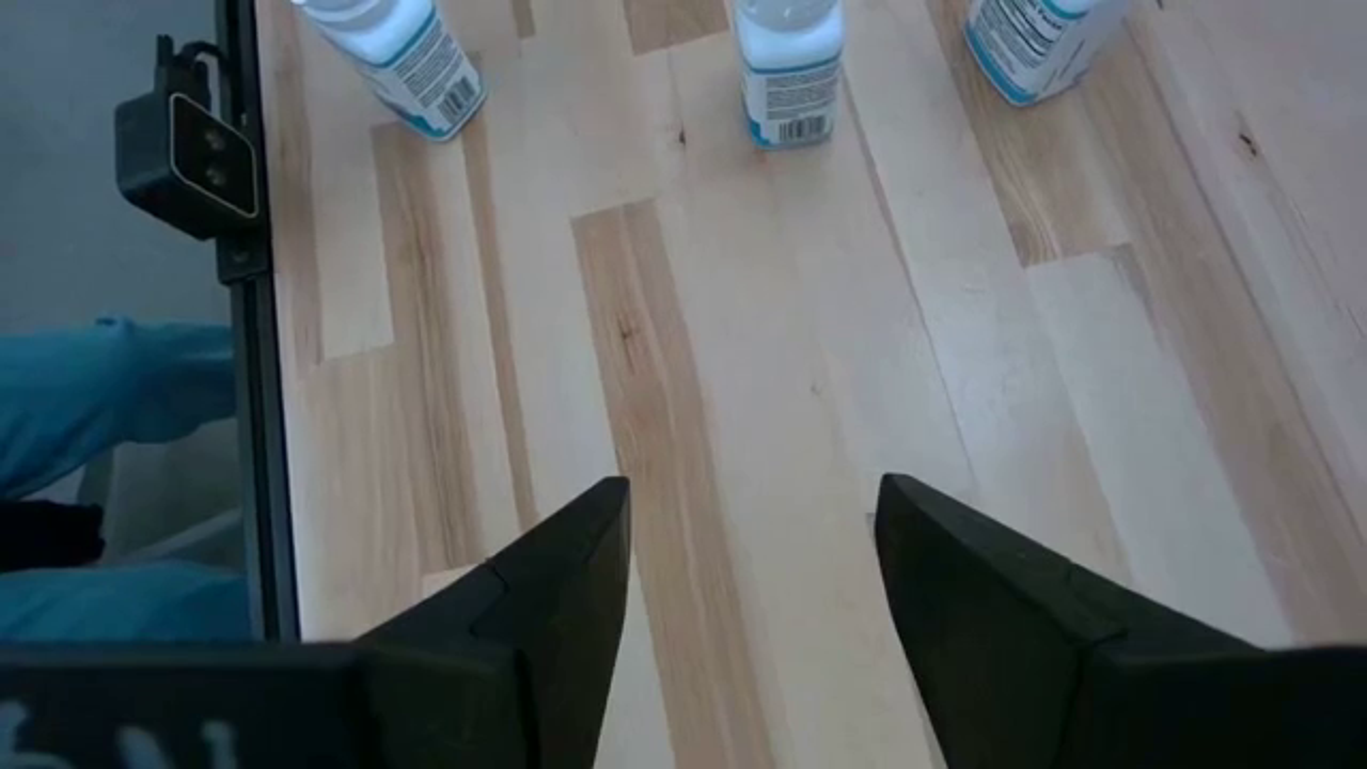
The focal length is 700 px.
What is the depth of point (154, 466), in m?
1.07
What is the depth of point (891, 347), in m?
0.28
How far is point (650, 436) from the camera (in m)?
0.28
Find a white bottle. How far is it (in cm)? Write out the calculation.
Position in the image: (799, 116)
Edges: (744, 74), (838, 74)
Size in pixels = 838 − 744 = 94 px
True size ≈ 3.5 cm
Depth = focal length × true size / size in pixels = 700 × 3.5 / 94 = 26.1 cm
